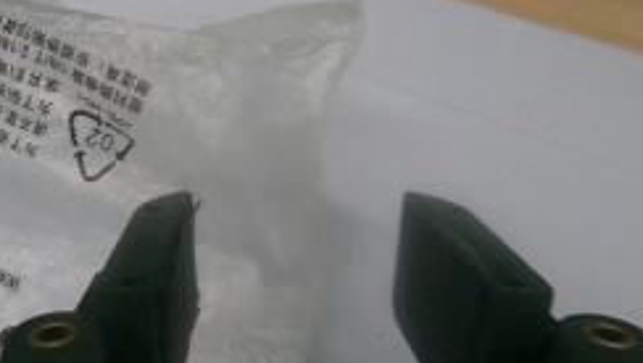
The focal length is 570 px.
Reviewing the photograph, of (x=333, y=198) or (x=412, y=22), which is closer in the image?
(x=333, y=198)

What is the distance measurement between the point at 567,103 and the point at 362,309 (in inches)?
3.90

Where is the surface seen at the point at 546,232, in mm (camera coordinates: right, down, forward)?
(60, 14, 162)

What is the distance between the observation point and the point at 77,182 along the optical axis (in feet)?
0.47

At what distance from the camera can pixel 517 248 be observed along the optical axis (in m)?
0.16

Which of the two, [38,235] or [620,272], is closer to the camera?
[38,235]

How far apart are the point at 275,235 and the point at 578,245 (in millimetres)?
81

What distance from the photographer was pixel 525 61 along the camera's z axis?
0.20 meters

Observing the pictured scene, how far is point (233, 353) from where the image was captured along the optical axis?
129 millimetres

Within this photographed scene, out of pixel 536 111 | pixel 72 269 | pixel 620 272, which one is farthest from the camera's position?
pixel 536 111

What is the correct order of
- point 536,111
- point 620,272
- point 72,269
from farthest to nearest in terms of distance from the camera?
point 536,111 → point 620,272 → point 72,269

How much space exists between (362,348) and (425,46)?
4.22 inches

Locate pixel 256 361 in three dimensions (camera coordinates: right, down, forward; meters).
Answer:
(-0.015, 0.042, 0.130)

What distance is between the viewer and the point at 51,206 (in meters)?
0.14

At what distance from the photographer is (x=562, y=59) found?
7.93 inches

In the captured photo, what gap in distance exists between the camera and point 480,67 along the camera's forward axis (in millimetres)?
195

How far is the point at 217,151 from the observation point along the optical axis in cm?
15.0

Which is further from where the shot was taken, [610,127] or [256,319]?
[610,127]

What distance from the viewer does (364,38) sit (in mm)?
196

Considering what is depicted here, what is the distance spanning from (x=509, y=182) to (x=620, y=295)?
0.04 metres

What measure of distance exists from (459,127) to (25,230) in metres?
0.13

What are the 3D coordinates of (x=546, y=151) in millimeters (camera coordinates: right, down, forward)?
(65, -8, 179)

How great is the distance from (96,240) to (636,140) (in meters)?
0.16
